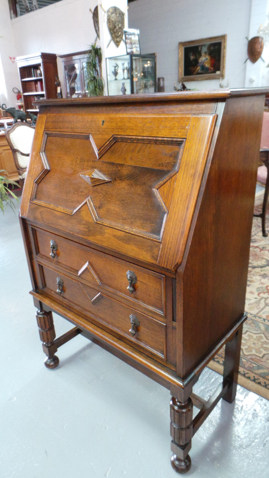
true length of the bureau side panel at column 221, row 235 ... 0.85 m
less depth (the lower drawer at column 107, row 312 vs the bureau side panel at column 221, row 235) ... the bureau side panel
